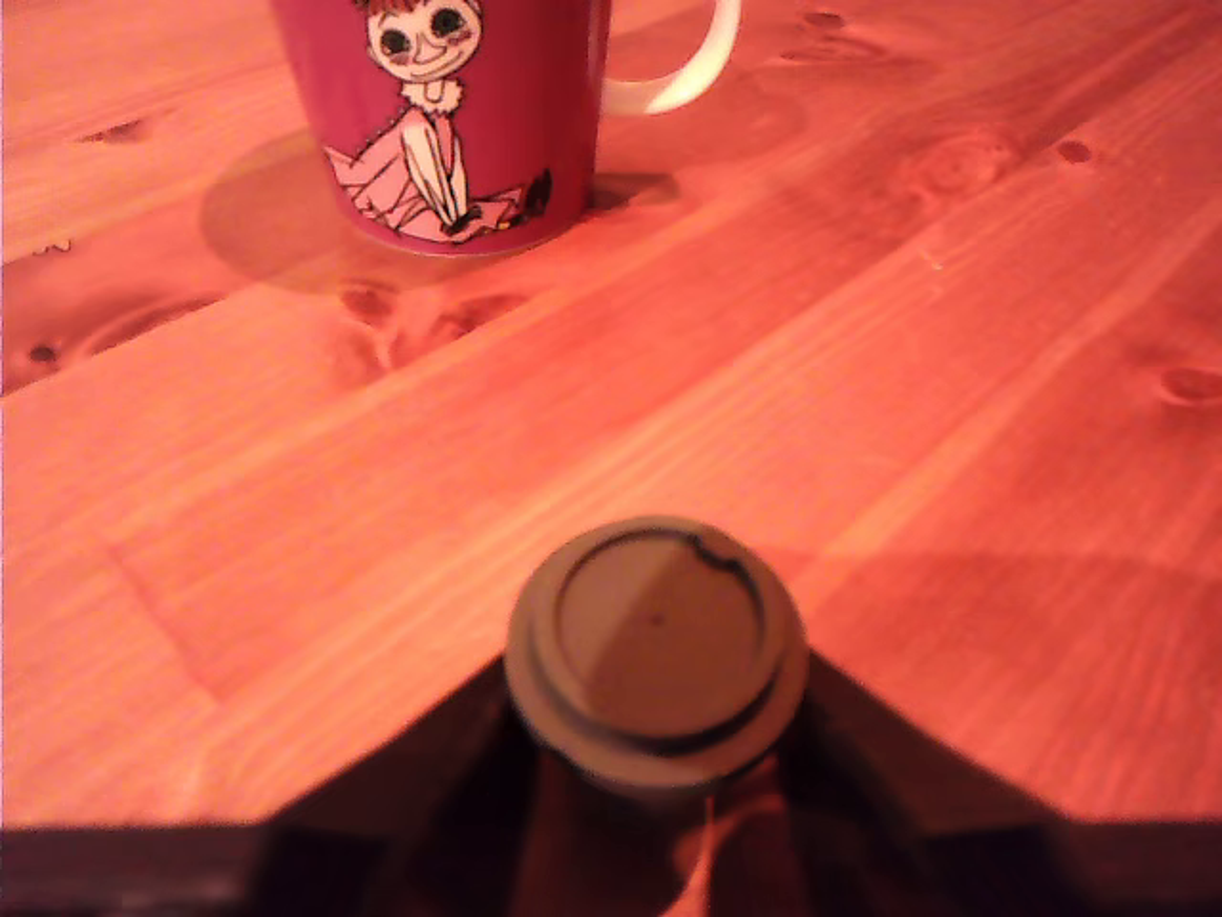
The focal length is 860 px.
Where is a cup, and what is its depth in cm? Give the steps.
Location: (659, 658)
Edges: (553, 554), (758, 759)
Size in pixels = √((758 - 553)² + (759 - 554)²) = 290 px
Physical size ≈ 3.2 cm
Depth = focal length × physical size / size in pixels = 860 × 3.2 / 290 = 9.5 cm
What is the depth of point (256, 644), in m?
0.143
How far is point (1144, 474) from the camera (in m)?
0.175
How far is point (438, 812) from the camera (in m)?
0.081
